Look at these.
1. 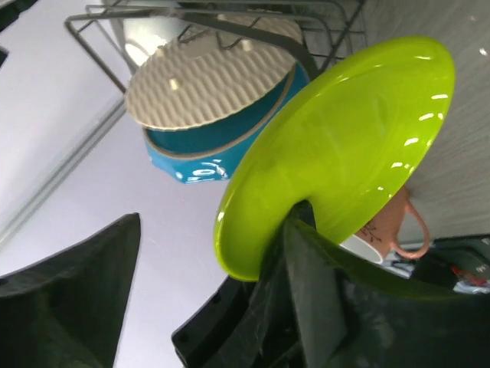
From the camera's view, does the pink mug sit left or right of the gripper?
Right.
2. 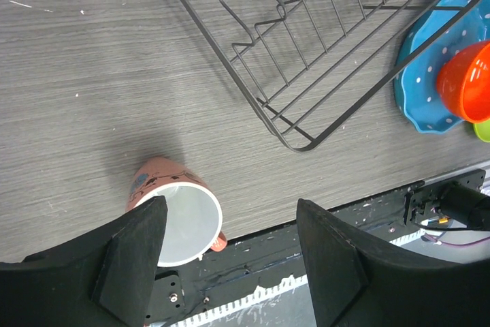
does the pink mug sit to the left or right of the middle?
Left.
